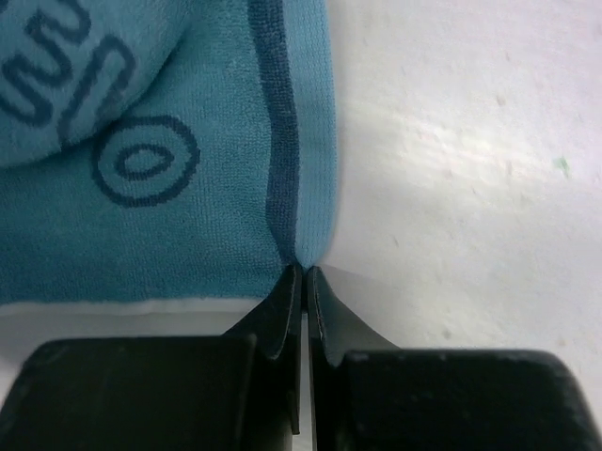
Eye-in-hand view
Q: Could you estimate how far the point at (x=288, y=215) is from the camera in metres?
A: around 0.143 metres
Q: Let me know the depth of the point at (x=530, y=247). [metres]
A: around 0.139 metres
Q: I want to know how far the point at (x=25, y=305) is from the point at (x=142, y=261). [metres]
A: around 0.062 metres
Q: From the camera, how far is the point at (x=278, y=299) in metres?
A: around 0.106 metres
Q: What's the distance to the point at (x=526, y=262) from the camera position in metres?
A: around 0.140 metres
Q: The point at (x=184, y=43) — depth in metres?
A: around 0.133 metres
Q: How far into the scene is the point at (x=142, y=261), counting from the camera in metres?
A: around 0.152 metres
